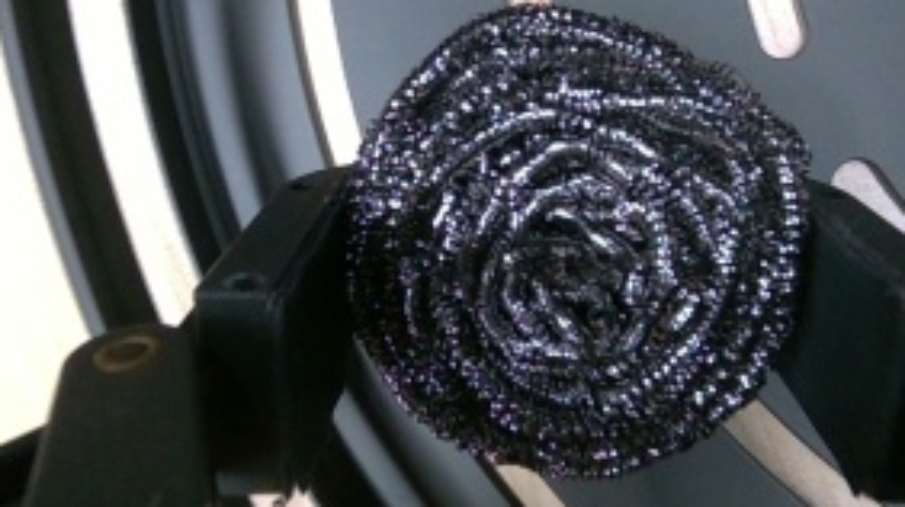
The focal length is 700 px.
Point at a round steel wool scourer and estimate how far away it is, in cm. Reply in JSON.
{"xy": [579, 203], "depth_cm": 6.7}
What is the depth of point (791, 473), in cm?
12.6
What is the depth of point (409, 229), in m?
0.07
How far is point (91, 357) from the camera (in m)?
0.06
